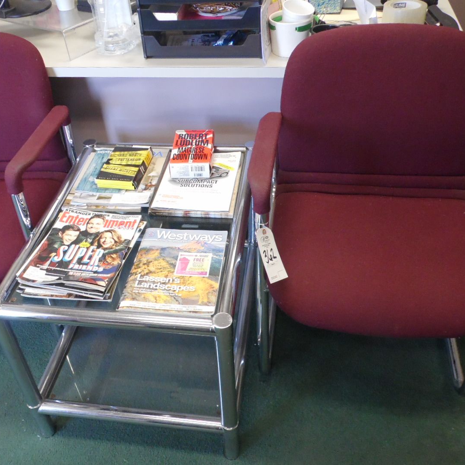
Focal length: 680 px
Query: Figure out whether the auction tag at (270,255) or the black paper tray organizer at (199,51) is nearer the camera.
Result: The auction tag is closest.
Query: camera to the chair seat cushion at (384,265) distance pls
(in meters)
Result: About 1.5 m from the camera.
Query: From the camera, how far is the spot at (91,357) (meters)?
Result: It's roughly 1.9 m from the lens.
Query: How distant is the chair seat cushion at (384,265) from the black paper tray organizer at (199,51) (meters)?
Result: My estimate is 0.7 m.
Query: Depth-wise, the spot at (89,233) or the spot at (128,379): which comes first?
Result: The spot at (89,233) is closer to the camera.
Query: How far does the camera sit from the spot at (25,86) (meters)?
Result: It's about 1.7 m away.
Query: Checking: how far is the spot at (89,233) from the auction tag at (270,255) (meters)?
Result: Approximately 0.4 m.
